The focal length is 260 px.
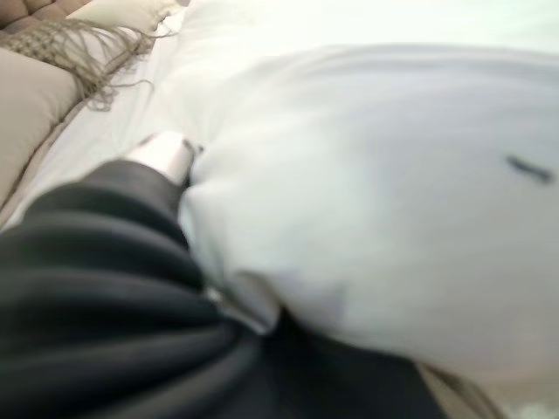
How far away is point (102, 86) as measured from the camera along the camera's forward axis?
76.1 cm

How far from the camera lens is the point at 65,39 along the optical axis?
75.1 centimetres

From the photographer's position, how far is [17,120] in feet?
1.859

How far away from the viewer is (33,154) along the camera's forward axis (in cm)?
56.1

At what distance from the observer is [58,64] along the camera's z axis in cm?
72.8

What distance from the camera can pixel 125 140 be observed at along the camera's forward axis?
21.18 inches

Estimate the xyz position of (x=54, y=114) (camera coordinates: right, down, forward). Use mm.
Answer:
(-498, -241, 642)

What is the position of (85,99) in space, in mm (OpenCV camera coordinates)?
(-479, -315, 729)

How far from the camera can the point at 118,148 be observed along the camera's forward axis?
52.3 centimetres

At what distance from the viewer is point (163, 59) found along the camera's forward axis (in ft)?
2.661

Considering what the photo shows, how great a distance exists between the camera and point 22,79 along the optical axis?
0.630 metres
